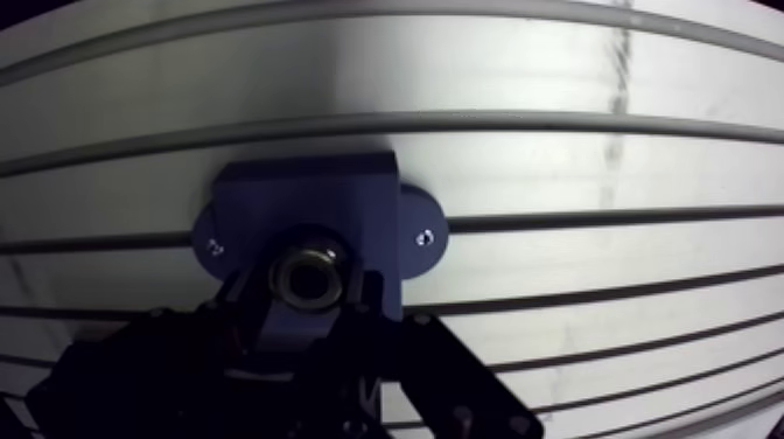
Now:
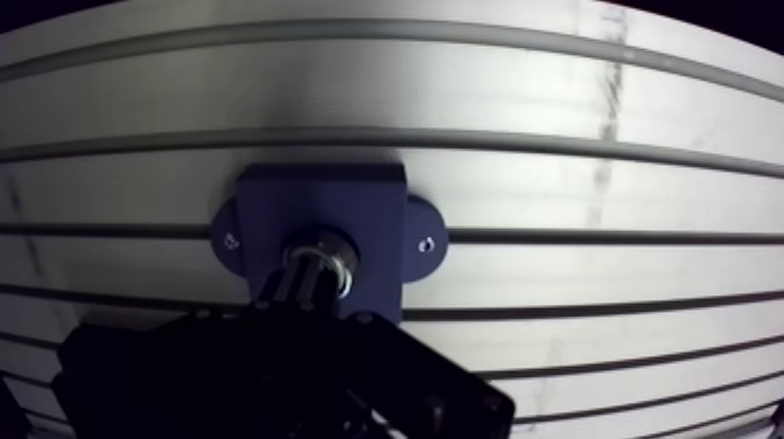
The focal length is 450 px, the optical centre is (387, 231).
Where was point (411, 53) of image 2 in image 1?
[396, 29]
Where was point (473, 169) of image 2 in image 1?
[473, 153]
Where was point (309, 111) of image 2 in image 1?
[289, 101]
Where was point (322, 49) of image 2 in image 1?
[298, 32]
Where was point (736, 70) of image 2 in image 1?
[749, 33]
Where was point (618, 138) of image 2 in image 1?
[629, 111]
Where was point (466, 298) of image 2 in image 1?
[473, 290]
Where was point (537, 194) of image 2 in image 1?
[544, 176]
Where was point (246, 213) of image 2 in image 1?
[228, 218]
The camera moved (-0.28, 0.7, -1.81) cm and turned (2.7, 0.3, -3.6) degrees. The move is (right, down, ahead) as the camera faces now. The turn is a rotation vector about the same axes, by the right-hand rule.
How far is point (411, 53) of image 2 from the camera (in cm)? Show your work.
Match in image 1: (396, 29)
Lens distortion: too large to triangulate
Estimated depth: about 18.5 cm
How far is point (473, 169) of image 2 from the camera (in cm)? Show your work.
Match in image 1: (473, 153)
Lens distortion: small
Without the rotation = (473, 153) rotated by (-2.7, -0.3, 3.6) degrees = (474, 180)
Disparity in y = 180 - 169 = 11 px
Pixels from centre = 180 - 231 = -51 px
Depth = (focal length * move down - pixels from centre * move ahead) / disparity = (450 * 0.7 - (-51) * (-1.81)) / 11 = (315 - 92.31) / 11 = 222.69 / 11 = 20.2 cm
